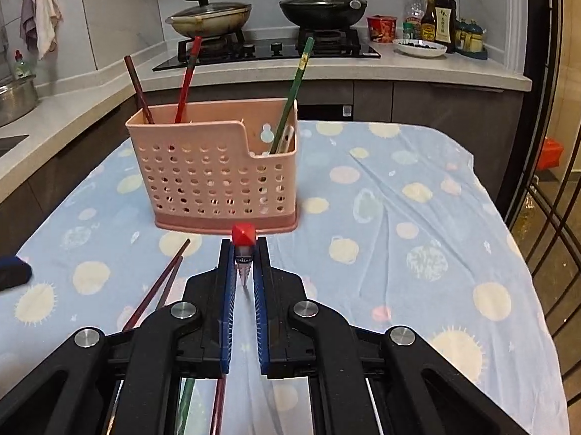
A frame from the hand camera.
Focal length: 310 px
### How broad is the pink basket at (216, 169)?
About 18.3 centimeters.

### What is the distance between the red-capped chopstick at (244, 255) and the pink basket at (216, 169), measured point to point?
About 22.1 centimeters.

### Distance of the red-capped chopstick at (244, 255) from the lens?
About 11.9 centimeters.

